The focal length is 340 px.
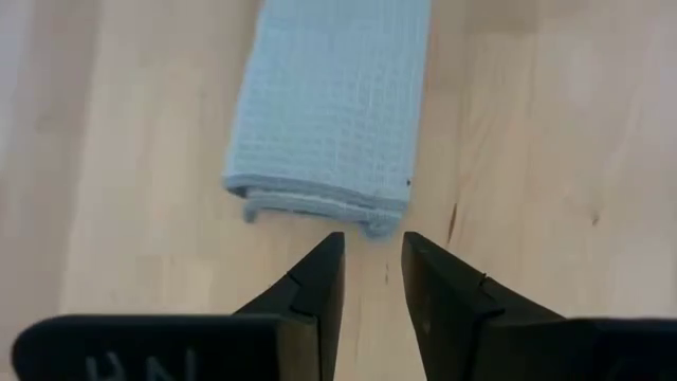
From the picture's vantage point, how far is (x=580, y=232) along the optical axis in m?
0.209

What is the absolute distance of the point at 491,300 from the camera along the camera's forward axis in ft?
0.211

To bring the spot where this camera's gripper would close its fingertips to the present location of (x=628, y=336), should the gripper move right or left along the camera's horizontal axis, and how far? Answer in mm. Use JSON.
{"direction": "right", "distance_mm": 19}

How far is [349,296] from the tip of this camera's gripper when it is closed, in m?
0.108

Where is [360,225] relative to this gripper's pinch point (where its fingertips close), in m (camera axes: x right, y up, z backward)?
(0.001, 0.000, -0.095)

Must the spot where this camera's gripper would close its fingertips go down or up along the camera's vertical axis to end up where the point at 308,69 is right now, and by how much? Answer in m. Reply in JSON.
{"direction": "up", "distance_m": 0.088}

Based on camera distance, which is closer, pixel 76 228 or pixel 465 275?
pixel 465 275

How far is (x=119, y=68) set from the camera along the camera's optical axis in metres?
0.216

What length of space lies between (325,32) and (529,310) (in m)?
0.179

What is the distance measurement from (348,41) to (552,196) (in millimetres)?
154

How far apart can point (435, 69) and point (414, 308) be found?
169 millimetres

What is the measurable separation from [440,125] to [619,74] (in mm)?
117

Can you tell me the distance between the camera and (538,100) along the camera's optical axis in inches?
8.36

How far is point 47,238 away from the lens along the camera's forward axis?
0.212 metres

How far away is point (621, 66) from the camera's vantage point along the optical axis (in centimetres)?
21.3

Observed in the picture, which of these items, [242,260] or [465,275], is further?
[242,260]

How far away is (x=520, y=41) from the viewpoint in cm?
21.4

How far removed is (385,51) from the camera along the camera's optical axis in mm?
193

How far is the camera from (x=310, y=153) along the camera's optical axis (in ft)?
0.599

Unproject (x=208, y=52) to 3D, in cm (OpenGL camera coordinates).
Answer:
(-8.4, 9.0, -21.6)

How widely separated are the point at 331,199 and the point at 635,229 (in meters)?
0.189

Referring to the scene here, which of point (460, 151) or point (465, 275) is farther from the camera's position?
point (460, 151)

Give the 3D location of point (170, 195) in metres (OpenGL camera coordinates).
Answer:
(-0.106, -0.001, -0.212)

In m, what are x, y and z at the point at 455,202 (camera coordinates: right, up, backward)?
(0.070, -0.005, -0.210)

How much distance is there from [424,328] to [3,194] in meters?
0.269
